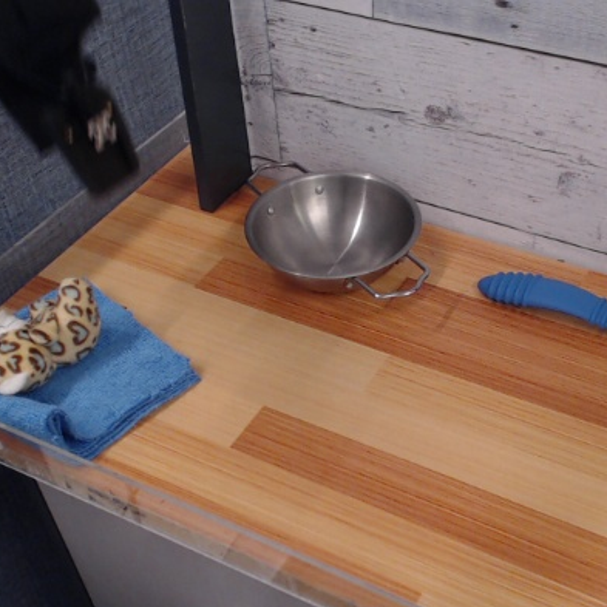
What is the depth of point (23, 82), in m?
0.411
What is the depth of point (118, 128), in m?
0.400
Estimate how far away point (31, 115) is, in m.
0.444
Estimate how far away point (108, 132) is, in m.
0.387
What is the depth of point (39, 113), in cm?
44.6
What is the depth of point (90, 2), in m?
0.390
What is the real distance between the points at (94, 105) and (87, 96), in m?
0.005
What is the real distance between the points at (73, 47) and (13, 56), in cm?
2.4
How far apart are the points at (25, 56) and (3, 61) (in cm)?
0.9
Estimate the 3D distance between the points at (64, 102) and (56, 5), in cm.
4.0
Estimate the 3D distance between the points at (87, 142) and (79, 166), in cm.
1.1
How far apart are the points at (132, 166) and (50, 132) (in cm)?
4.4
